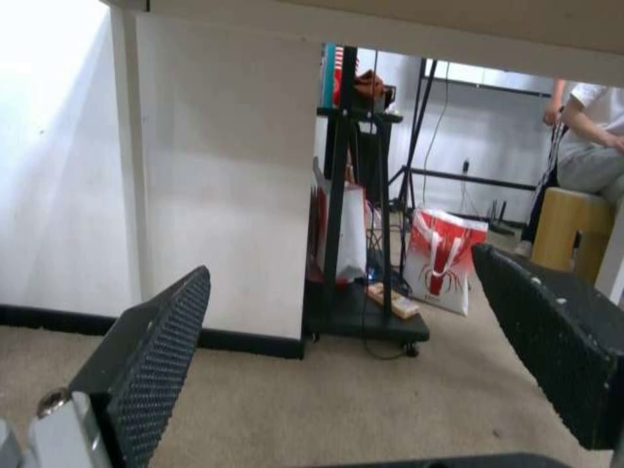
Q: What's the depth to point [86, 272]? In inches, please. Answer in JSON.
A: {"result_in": 35.6}
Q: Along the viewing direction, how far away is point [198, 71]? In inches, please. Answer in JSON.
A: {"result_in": 30.9}
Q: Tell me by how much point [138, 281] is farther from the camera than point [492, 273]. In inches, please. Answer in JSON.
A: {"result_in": 27.6}
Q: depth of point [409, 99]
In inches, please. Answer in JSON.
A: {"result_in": 107.0}
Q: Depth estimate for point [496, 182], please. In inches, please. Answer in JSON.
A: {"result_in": 110.0}
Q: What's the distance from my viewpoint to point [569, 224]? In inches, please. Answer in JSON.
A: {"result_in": 69.0}
